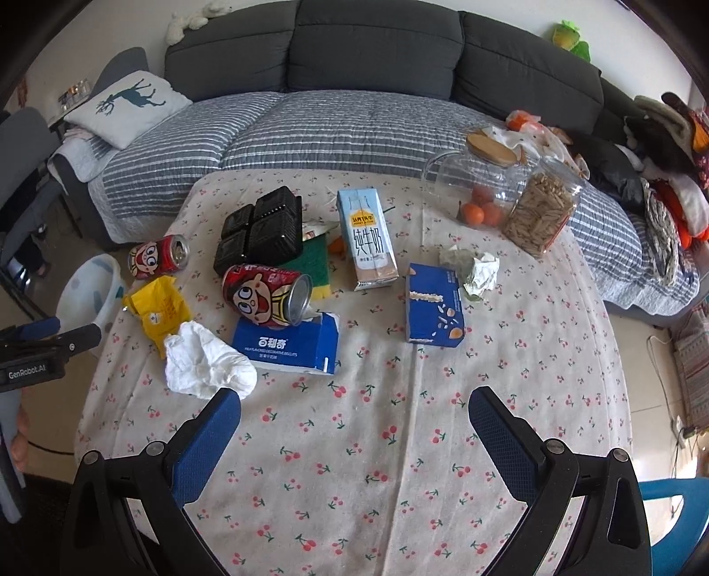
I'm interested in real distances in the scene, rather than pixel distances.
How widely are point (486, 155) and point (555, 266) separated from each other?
0.22 meters

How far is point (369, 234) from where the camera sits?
0.29m

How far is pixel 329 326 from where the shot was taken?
27.7 centimetres

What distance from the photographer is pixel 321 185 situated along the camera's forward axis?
42.0 centimetres

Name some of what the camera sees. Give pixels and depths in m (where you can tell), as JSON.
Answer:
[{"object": "tissue", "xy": [206, 361], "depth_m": 0.224}, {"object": "crumpled wrapper", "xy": [476, 270], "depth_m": 0.276}, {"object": "grey sofa", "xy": [354, 58]}, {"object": "blue chair", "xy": [688, 521]}, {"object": "milk carton", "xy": [365, 239], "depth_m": 0.291}]

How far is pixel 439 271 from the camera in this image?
0.30m

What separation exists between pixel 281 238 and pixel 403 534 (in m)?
0.30

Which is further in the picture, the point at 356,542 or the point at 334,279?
the point at 334,279

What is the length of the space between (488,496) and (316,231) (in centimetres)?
34.0

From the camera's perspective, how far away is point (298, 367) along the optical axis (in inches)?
9.75

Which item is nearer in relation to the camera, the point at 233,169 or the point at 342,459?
the point at 342,459

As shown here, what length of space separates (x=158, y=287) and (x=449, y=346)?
14.06 inches

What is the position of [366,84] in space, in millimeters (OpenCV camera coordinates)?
(34, -739, 659)

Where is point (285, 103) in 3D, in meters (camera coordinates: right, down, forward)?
(-0.206, -0.603, 0.603)

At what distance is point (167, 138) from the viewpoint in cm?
46.9

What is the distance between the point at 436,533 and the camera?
173 millimetres

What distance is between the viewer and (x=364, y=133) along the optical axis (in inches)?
17.65

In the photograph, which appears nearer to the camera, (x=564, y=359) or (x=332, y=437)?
(x=332, y=437)
